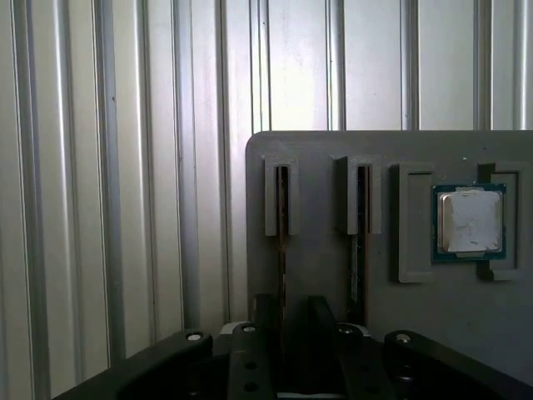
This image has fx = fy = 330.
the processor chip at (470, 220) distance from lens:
155 mm
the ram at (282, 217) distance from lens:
144 mm
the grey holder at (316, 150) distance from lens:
163 mm
